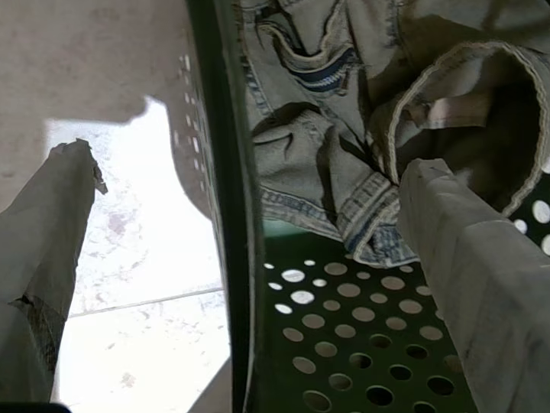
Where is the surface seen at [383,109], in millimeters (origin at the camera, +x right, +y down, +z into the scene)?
(76, -70, 368)

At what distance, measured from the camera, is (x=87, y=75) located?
15.68 inches

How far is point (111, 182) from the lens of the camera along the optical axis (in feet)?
1.396

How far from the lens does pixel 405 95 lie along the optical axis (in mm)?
338

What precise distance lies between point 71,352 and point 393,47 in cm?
39.7

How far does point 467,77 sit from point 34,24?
331 mm

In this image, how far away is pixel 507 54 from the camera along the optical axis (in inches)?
12.32

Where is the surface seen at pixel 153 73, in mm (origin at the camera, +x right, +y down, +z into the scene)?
(-104, -113, 405)

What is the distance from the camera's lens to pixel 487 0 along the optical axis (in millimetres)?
342

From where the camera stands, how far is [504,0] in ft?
1.098

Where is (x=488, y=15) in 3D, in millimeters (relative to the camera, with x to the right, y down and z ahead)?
(139, -126, 343)

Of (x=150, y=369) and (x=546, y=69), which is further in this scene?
(x=150, y=369)

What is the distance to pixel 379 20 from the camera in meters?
0.351

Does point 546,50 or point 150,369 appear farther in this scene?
point 150,369

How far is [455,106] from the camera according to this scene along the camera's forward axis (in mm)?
370

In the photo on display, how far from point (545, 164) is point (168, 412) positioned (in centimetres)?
40.4

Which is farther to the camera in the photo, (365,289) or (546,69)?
(365,289)

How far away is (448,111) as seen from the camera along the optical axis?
0.373m

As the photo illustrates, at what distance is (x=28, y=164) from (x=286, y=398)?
28.8 centimetres

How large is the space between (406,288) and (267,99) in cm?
17.9

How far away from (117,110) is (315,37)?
180 millimetres
